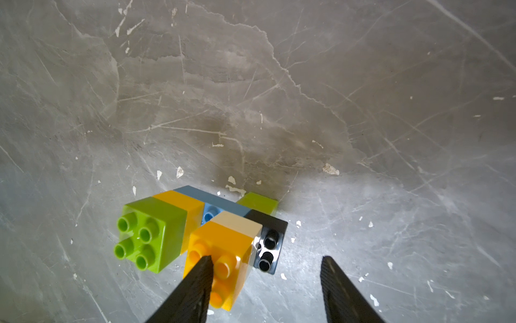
Relative to my fingers, the white brick located at [237, 224] is on my left.
Relative to my fingers, the yellow brick located at [224, 246] is on my left.
Relative to my fingers, the lime green brick located at [151, 234] is on my left.
From the end effector fingertips to the black brick located at [269, 232] it is three centimetres.
In the gripper's frame, the yellow brick located at [224, 246] sits relative to its pointing line, up or down, at one centimetre up.
